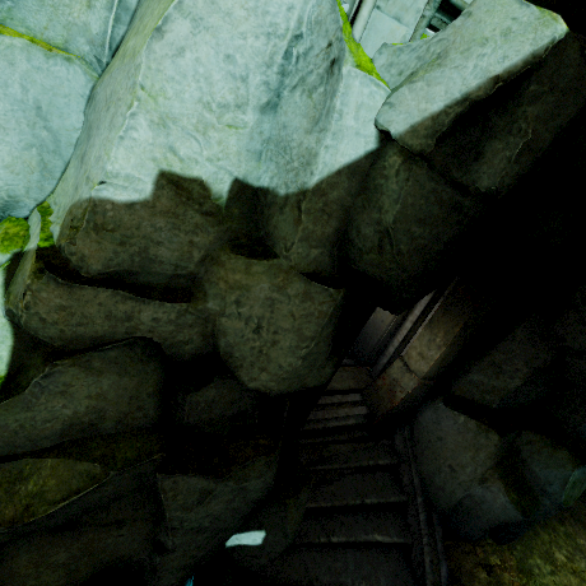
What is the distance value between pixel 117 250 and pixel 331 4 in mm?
2510

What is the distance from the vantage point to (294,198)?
3.56 meters

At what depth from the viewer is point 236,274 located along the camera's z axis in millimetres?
3807

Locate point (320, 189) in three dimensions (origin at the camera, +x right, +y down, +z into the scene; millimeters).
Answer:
(238, -871, 3414)

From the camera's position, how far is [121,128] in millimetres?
3099

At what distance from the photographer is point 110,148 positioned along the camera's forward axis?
3.17m

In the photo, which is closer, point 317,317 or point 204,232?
point 204,232

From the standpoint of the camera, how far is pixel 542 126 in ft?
9.01

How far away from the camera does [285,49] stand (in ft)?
10.2

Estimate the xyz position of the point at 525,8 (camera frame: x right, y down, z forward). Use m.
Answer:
(1.49, -1.82, 2.55)

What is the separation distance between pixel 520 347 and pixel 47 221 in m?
7.61

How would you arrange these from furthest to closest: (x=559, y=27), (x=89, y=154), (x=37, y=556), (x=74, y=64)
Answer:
(x=37, y=556)
(x=74, y=64)
(x=89, y=154)
(x=559, y=27)

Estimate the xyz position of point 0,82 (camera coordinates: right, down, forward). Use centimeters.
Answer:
(-236, -171, 344)

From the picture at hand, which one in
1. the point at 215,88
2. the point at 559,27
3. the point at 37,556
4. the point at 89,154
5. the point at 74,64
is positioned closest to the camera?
the point at 559,27

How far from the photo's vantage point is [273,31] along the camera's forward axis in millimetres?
3040

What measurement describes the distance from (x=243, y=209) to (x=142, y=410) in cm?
226

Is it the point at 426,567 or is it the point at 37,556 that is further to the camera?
the point at 426,567

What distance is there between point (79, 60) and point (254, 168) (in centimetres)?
186

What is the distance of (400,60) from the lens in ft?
10.2

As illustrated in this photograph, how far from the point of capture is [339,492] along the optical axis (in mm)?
7541

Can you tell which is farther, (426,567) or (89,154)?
(426,567)

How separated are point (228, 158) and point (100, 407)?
261cm

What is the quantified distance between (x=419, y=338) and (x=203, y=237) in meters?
5.32
